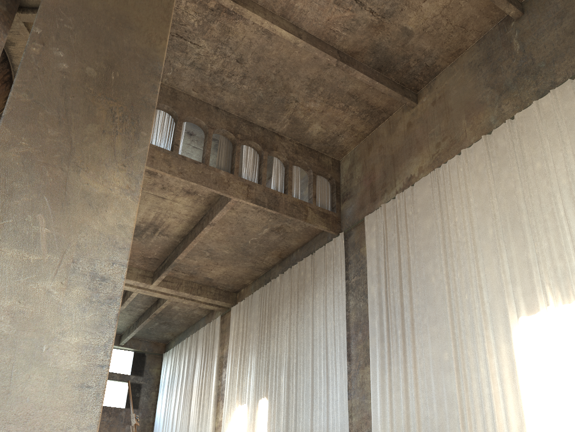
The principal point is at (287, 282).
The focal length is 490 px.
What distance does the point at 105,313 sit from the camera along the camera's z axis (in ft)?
11.9

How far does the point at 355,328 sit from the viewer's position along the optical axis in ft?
43.8

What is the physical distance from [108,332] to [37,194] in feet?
3.78

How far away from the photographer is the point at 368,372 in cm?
1244

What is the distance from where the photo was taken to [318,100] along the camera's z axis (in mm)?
13793

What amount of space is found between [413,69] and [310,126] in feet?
11.0

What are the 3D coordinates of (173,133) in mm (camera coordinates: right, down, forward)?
(-3108, -4052, 13420)

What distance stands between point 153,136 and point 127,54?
8.93 metres

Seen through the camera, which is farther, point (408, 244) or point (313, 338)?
point (313, 338)

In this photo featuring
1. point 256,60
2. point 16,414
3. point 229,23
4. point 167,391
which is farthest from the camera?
point 167,391

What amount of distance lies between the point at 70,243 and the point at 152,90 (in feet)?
5.71

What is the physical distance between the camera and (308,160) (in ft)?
50.5

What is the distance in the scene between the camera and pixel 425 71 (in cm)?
1276

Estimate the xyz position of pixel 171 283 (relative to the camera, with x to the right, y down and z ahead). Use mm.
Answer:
(-4600, 15, 19576)

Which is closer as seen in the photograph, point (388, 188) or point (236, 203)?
point (388, 188)

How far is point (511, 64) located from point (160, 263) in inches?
514

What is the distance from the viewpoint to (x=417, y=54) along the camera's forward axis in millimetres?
12297

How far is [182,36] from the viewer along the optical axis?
473 inches

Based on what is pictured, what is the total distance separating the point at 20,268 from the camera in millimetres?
3411

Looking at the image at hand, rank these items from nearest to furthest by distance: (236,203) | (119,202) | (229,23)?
(119,202)
(229,23)
(236,203)

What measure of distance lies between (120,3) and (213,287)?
16.2 metres

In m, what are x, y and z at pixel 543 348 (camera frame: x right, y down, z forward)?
(4.37, 1.12, 8.41)
